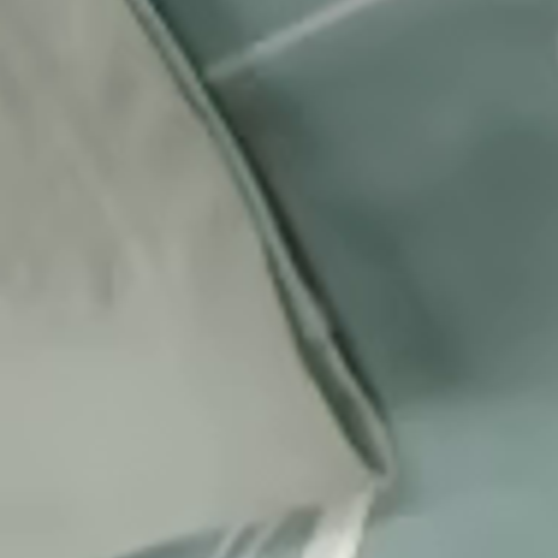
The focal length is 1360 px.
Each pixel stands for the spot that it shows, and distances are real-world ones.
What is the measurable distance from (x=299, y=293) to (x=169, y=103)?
3.2 centimetres

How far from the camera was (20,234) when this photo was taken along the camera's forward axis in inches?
8.16

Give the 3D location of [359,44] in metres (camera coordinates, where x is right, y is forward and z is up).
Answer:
(0.010, 0.172, 0.029)

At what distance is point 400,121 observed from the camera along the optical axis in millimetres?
176

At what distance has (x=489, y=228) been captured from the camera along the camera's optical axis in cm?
17.8

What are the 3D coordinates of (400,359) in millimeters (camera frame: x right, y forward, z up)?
(17, 194, -11)

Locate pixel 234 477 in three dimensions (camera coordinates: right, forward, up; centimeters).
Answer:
(-0.7, 21.5, -3.2)

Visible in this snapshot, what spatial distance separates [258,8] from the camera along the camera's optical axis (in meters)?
0.176

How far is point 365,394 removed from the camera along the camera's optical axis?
200 millimetres

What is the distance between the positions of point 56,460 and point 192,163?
6.6cm

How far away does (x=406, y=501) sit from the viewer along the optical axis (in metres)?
0.208

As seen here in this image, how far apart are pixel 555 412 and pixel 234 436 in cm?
5.1

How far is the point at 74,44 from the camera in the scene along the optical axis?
0.188 metres

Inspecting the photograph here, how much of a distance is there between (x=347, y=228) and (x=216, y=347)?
0.030 m

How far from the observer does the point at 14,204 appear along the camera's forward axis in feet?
0.674

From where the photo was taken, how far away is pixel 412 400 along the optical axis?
19.7 centimetres

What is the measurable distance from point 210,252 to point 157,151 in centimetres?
1.6

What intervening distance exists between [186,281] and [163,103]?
0.027m
